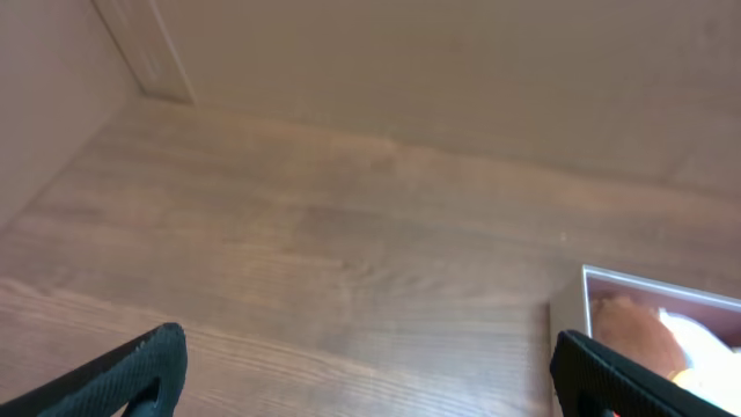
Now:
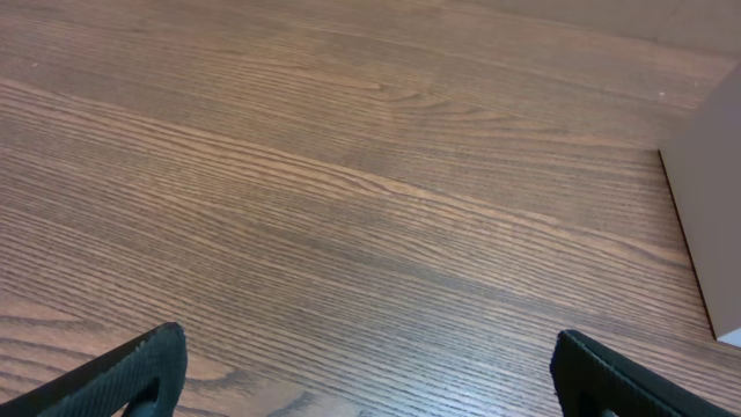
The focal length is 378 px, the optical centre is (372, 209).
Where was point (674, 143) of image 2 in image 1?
[554, 309]
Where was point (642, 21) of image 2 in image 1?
[558, 158]
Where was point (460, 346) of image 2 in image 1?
out of view
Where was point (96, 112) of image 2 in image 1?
[145, 321]
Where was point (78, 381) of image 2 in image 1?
on the gripper
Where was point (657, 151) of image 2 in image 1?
[547, 304]
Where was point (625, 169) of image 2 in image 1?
[521, 327]
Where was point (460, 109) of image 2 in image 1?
[402, 281]
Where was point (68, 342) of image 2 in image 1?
out of view
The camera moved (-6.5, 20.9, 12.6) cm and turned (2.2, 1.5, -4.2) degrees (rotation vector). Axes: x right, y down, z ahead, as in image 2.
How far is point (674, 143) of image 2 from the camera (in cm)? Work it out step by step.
Match in image 1: (554, 309)
Lens distortion: small
Corrected for the turn = (554, 309) rotated by (-2.2, -1.5, 4.2) degrees = (536, 336)
Parallax in y = 336 − 143 = 193 px
Pixels from centre = 336 − 209 = 127 px
Depth = (focal length × move down − pixels from centre × move ahead) ÷ parallax = (378 × 20.9 − 127 × 12.6) ÷ 193 = (7900.2 − 1600.2) ÷ 193 = 6300 ÷ 193 = 32.6 cm
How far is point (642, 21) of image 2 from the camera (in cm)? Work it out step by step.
Match in image 1: (558, 158)
Lens distortion: small
Corrected for the turn = (558, 158) rotated by (-2.2, -1.5, 4.2) degrees = (548, 186)
Parallax in y = 186 − 21 = 165 px
Pixels from centre = 186 − 209 = -23 px
Depth = (focal length × move down − pixels from centre × move ahead) ÷ parallax = (378 × 20.9 − (-23) × 12.6) ÷ 165 = (7900.2 − (-289.8)) ÷ 165 = 8190 ÷ 165 = 49.6 cm
